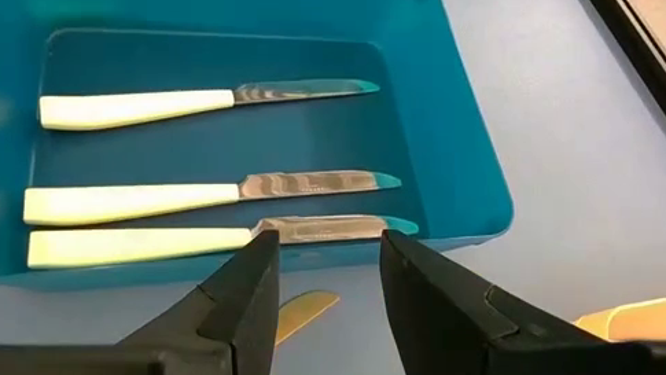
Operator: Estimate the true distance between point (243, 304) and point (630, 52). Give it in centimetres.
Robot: 48.3 cm
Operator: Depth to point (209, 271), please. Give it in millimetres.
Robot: 221 mm
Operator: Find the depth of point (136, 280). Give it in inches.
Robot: 8.7 in
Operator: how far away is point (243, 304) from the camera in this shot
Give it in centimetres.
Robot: 6.8 cm
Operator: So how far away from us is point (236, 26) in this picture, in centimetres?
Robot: 30.3 cm
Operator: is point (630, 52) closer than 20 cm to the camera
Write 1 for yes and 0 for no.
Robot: 0
